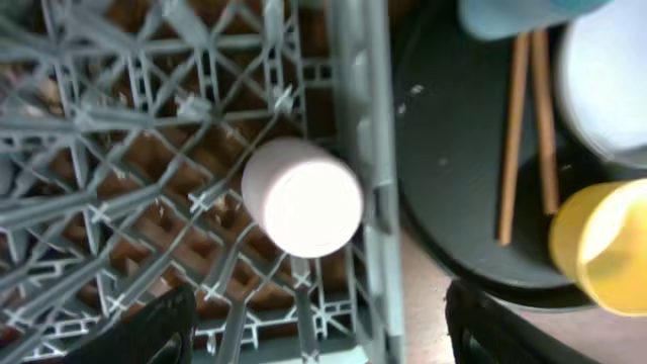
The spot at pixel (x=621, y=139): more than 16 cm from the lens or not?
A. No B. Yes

B.

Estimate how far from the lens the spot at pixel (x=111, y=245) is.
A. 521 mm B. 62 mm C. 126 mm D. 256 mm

D.

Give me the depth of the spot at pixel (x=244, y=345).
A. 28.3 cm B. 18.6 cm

A.

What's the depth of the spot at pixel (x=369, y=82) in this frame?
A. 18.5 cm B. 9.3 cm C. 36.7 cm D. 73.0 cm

A.

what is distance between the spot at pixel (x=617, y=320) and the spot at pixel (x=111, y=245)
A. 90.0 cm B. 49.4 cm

B.

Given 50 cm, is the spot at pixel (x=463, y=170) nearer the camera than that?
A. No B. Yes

B.

